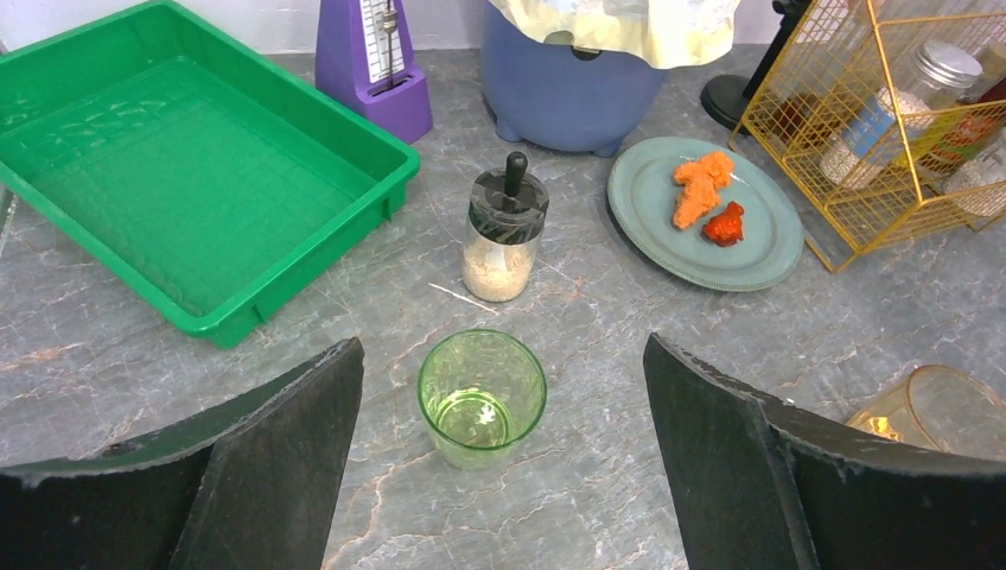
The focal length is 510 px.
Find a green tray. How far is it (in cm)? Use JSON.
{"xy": [201, 169], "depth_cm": 50.3}
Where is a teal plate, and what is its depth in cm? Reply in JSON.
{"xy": [749, 266], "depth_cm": 52.8}
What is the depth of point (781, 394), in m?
0.461
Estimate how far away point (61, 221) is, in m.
0.384
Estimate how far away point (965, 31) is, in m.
0.512
